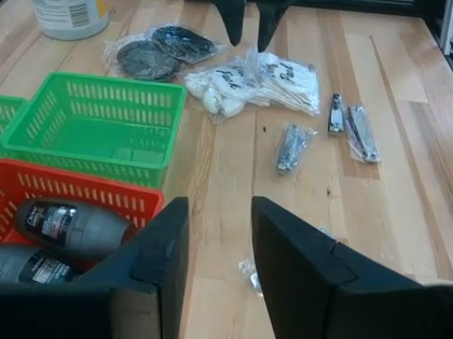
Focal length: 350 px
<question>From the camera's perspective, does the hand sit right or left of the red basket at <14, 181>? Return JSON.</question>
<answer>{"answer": "right"}</answer>
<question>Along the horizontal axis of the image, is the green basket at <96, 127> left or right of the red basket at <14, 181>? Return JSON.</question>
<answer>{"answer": "right"}</answer>
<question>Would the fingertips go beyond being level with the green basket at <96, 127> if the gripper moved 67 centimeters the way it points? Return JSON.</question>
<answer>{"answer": true}</answer>
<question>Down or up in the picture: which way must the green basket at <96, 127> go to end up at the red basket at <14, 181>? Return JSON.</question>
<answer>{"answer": "down"}</answer>
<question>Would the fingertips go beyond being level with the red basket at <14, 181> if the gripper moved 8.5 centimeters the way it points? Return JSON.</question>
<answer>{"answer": false}</answer>
